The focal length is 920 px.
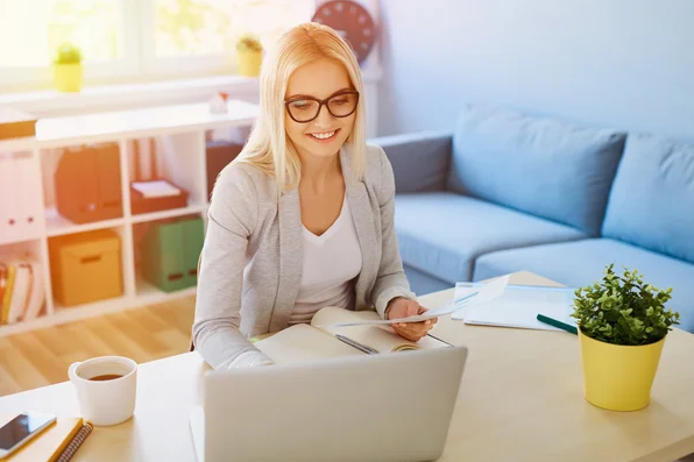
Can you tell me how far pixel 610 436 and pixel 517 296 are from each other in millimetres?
566

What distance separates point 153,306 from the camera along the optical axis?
371 cm

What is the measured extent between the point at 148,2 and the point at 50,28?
1.54ft

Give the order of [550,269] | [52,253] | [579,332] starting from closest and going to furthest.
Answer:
[579,332], [550,269], [52,253]

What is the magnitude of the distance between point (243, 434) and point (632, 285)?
690mm

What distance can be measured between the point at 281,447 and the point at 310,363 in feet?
0.44

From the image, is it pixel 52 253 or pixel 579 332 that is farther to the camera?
pixel 52 253

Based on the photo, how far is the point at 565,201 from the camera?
11.4 feet

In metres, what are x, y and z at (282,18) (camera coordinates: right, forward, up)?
(-0.32, 4.56, 1.06)

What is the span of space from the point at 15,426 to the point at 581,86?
2854mm

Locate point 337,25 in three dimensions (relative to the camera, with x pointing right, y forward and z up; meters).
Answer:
(-0.05, 4.45, 1.00)

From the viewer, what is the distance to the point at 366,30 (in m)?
4.48

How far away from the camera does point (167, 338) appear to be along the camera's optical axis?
11.1 ft

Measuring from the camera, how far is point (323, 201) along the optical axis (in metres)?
1.92

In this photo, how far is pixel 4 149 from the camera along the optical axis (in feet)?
10.5

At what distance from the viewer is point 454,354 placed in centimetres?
123

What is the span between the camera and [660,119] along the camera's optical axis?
11.1 feet

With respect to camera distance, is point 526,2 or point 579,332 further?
point 526,2

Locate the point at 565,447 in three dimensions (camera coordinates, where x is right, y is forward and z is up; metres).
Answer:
(0.33, 1.39, -0.33)

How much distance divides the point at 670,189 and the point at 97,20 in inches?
98.4

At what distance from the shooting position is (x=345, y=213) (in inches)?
75.8

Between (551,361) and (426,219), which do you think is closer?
(551,361)

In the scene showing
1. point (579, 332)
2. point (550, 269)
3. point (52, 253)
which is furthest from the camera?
point (52, 253)
